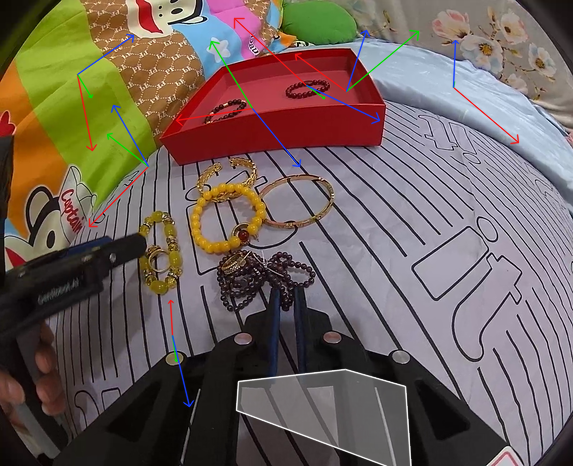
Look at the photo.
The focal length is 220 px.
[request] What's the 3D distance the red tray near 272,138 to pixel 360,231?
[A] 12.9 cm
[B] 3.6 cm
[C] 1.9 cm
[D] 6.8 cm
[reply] A
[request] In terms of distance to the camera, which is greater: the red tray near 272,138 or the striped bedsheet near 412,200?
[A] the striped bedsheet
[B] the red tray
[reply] B
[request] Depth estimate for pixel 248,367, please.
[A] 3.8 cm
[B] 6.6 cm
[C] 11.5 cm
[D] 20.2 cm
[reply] B
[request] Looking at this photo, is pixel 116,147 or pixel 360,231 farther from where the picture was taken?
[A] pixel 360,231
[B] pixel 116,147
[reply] B
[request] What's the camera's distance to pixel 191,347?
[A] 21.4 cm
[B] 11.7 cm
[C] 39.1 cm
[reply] B
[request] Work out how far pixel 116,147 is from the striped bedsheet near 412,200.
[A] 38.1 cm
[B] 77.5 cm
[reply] A
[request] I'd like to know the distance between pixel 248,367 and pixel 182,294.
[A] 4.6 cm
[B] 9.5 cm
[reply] B
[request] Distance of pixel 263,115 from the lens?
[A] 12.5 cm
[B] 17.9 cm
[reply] B
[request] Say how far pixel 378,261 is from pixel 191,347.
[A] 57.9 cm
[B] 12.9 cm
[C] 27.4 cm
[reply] B
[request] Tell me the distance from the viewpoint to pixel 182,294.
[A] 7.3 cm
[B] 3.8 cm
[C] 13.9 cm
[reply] C
